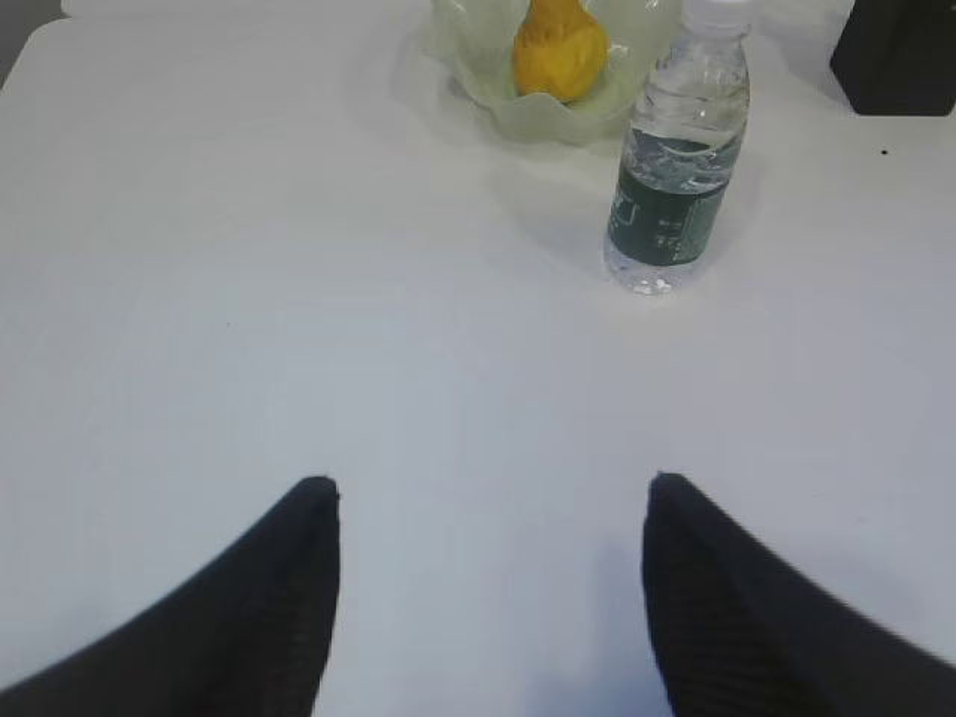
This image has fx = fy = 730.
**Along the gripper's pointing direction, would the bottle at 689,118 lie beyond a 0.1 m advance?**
Yes

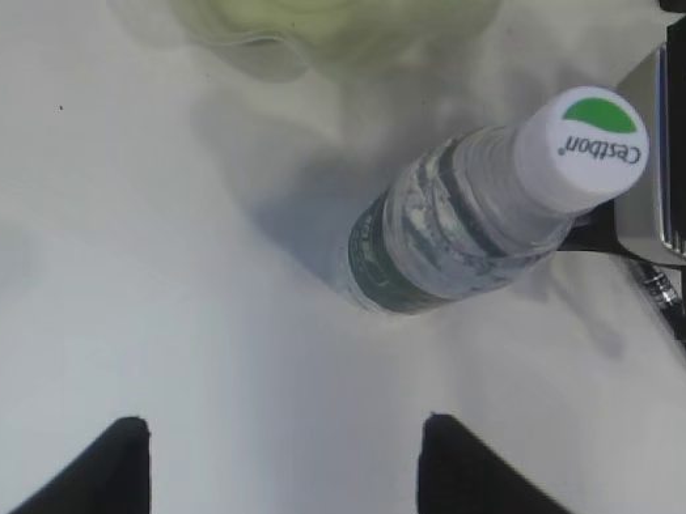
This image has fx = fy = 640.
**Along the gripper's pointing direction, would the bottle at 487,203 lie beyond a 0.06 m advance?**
Yes

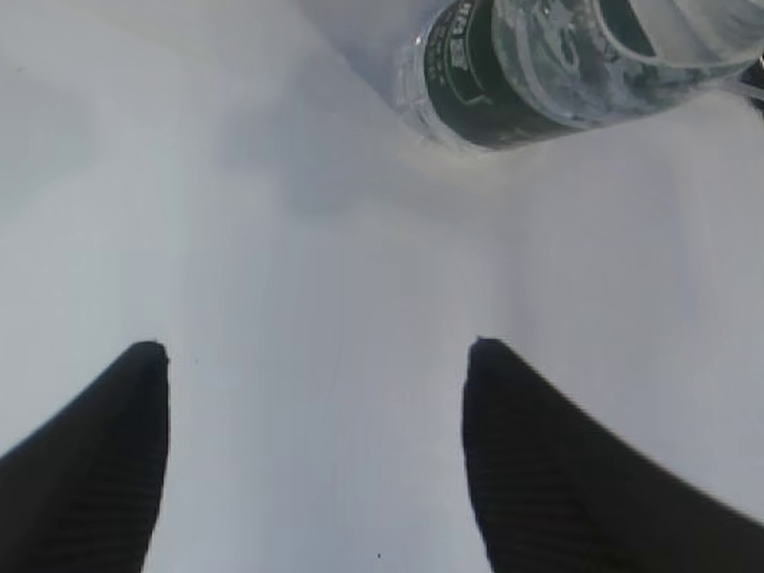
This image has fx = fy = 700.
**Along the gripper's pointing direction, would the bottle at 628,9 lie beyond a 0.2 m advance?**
No

